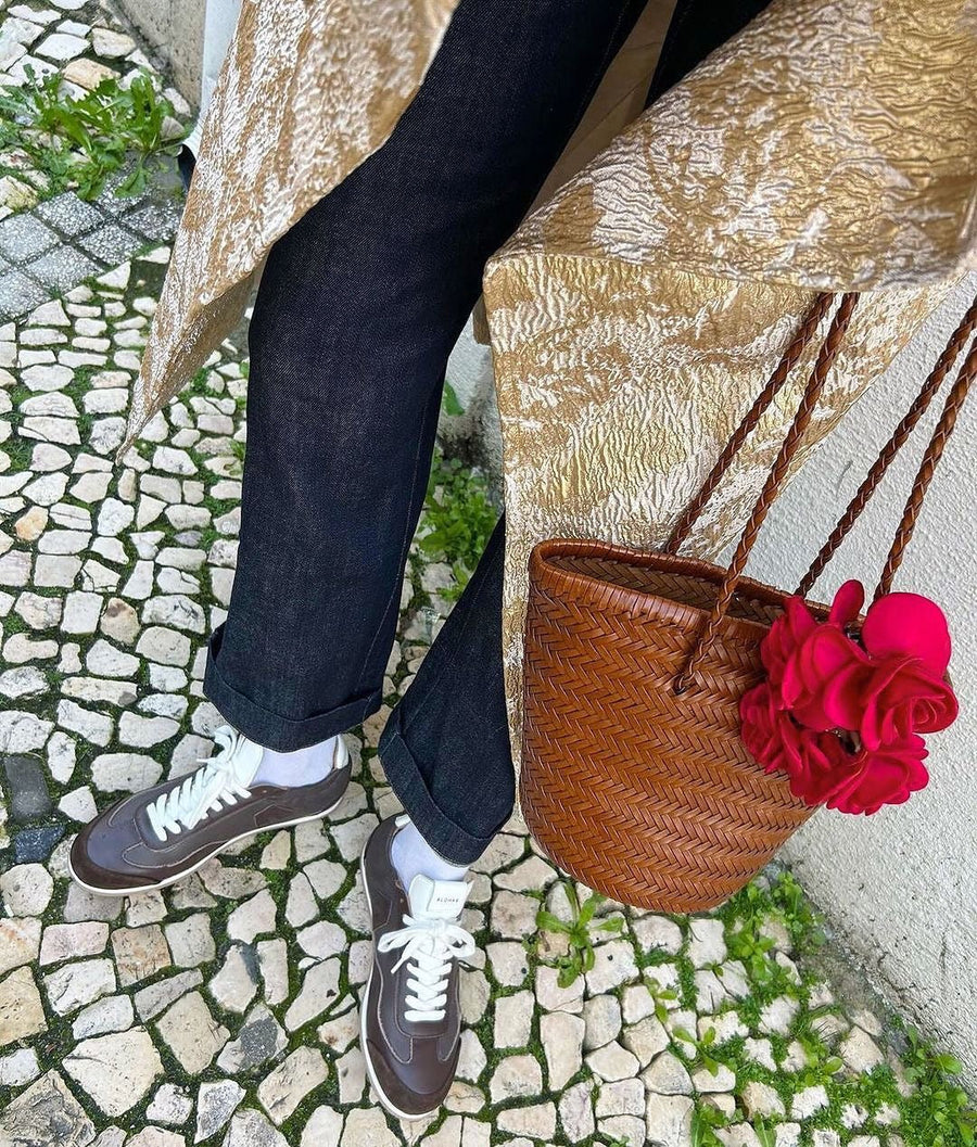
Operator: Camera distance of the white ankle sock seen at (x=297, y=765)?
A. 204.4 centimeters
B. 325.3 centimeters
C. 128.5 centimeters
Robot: C
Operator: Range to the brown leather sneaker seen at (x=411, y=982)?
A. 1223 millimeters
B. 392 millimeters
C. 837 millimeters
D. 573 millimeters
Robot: A
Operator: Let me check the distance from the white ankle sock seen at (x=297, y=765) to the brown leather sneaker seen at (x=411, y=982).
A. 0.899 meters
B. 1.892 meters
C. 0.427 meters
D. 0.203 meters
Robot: D
